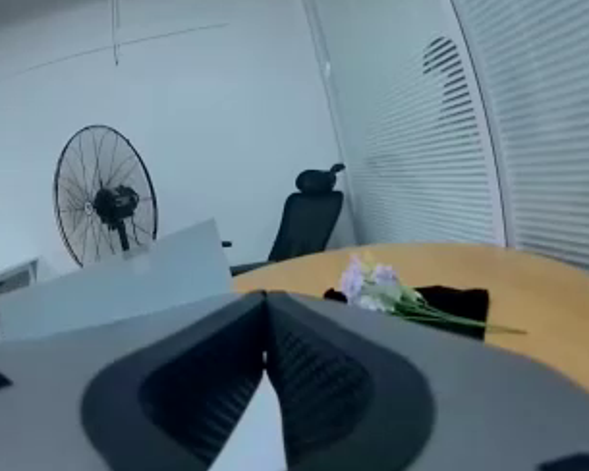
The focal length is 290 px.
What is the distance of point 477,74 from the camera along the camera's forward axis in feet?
1.951

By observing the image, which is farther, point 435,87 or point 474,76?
point 435,87

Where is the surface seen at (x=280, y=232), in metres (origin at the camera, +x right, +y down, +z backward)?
(-0.076, -0.014, -1.678)

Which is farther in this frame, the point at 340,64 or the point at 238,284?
the point at 340,64

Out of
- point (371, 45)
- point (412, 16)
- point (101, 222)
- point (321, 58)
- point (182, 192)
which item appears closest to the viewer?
point (412, 16)

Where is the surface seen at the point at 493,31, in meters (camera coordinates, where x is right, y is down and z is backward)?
(0.493, -0.444, -0.503)

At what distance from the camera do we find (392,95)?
3.288ft

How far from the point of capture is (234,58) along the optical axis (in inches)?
64.70

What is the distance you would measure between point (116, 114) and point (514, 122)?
2.058m

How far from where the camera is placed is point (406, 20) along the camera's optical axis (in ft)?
2.470

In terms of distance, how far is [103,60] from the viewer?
4.913 feet

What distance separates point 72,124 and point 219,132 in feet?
3.415

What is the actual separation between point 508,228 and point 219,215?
1.527 m

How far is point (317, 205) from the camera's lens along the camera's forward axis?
4.745ft

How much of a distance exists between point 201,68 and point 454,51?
1585 mm

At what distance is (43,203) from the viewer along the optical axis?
1.602m

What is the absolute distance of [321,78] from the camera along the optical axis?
166.7 cm

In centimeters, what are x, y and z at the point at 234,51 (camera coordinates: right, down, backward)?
(-40.0, -121.2, -163.5)

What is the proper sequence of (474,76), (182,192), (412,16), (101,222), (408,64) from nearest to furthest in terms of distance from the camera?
(474,76), (412,16), (408,64), (101,222), (182,192)

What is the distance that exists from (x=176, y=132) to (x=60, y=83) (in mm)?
965

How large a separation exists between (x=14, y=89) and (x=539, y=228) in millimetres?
2908

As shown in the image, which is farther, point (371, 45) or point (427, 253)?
point (371, 45)

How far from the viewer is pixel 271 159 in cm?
177.7
